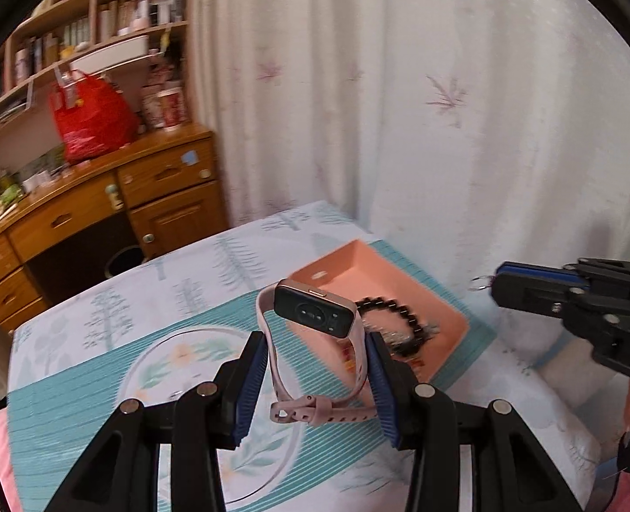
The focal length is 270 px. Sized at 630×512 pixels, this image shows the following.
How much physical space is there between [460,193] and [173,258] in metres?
0.410

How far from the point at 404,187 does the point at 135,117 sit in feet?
3.431

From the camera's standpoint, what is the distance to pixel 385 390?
8.1 centimetres

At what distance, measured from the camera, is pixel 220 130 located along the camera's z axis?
738 millimetres

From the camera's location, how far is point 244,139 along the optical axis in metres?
0.583

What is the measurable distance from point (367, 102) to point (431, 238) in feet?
0.863

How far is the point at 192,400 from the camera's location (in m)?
0.067

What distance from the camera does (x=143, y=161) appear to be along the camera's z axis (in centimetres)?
68.9

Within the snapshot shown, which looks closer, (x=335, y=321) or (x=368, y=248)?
(x=335, y=321)

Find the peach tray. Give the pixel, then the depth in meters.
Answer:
(379, 281), 0.336 meters

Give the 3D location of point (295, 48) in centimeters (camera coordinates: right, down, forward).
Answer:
(-3.6, -41.1, 41.1)

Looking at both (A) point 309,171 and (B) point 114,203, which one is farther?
(B) point 114,203

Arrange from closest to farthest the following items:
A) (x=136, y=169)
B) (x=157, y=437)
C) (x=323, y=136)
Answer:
(x=157, y=437) → (x=323, y=136) → (x=136, y=169)

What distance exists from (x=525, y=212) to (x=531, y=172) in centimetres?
5.0

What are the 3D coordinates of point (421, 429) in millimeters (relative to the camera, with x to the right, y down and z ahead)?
(32, 50, 62)

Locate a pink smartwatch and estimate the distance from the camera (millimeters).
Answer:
(314,325), 135 millimeters

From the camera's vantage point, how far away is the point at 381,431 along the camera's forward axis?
0.201 meters

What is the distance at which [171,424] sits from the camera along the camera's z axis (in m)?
0.060

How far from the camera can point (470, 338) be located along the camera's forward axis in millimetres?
277
